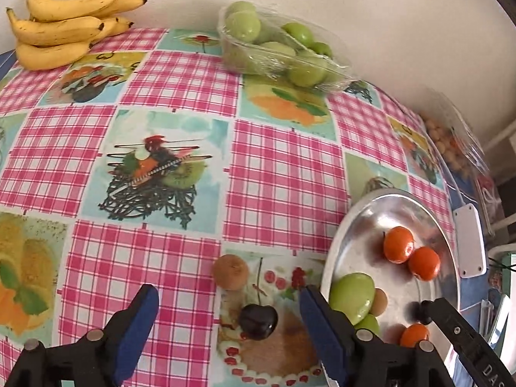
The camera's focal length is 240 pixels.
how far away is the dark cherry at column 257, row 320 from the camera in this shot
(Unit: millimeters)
154 millimeters.
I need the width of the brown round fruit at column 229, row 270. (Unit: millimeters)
25 millimeters.
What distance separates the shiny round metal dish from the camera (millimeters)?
202 millimeters.
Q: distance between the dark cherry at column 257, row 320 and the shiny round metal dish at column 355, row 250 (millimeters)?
121 millimeters.
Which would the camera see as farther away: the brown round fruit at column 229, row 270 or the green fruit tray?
The green fruit tray.
